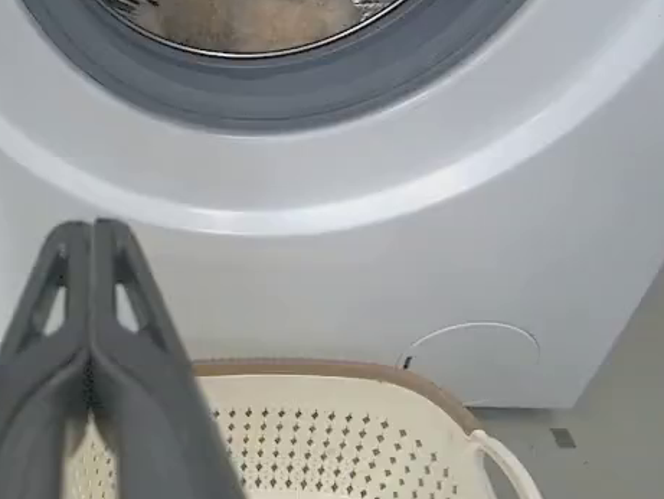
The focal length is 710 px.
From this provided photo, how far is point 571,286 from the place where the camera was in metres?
0.619

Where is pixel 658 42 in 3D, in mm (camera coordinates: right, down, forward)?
(189, -125, 484)

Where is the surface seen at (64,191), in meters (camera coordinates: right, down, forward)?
(-0.189, -0.040, 0.483)

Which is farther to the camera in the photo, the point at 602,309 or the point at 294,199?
the point at 602,309

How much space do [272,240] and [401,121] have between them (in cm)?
12.4

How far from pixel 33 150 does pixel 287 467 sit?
33.9cm

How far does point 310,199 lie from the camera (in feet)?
1.778

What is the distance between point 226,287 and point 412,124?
7.34 inches

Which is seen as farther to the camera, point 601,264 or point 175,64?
point 601,264

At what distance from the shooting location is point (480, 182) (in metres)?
0.535

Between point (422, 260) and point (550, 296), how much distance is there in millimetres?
111

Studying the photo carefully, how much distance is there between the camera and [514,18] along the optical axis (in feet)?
1.578

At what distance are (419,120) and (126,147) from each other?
0.203 m

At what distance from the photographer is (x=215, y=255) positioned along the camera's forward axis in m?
0.545

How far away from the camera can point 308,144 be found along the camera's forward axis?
51.4cm

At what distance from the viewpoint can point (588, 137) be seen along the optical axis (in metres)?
0.522

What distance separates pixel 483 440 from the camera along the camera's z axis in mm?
533

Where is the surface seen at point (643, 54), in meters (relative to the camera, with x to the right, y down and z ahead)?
(0.182, -0.119, 0.490)

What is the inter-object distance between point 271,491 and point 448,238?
0.259m

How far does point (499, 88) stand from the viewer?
0.509 meters

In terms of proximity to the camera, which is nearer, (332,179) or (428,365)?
(332,179)
